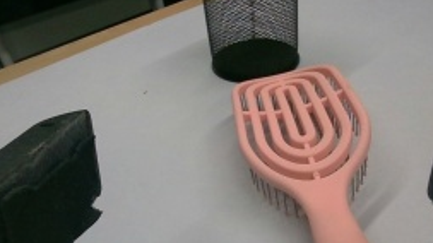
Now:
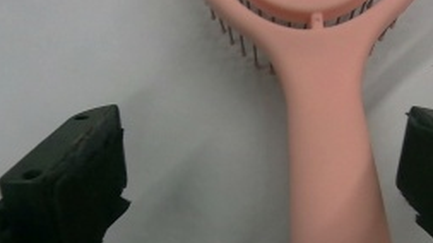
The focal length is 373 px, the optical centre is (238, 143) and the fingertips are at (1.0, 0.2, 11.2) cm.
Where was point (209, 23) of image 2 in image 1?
[256, 195]
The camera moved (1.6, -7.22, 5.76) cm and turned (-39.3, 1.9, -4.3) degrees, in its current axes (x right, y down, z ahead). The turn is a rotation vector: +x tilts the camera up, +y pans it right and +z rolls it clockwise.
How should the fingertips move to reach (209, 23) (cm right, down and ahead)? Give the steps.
In image 1: (256, 195)
Lens distortion: small
Without the rotation = (256, 195) rotated by (39.3, -1.9, 4.3) degrees = (251, -83)
Shift in y = -83 − 23 = -106 px
Pixels from centre = -83 − 143 = -226 px
Depth = (focal length × move down − pixels from centre × move ahead) ÷ shift = (373 × (-7.22) − (-226) × 5.76) ÷ (-106) = (-2693.06 − (-1301.76)) ÷ (-106) = -1391.3 ÷ (-106) = 13.1 cm
Right of the camera = (x − centre x) × depth ÷ focal length = (209 − 238) × 13.1 ÷ 373 = -1.0 cm
Down from the camera = (y − centre y) × depth ÷ focal length = (23 − 143) × 13.1 ÷ 373 = -4.2 cm
From the fingertips = (right, down, depth) − fingertips = (-1.0, -4.2, 13.1) − (1.0, 0.2, 11.2) = (-2.0, -4.4, 1.9) cm
Would the fingertips close on that exact spot? no
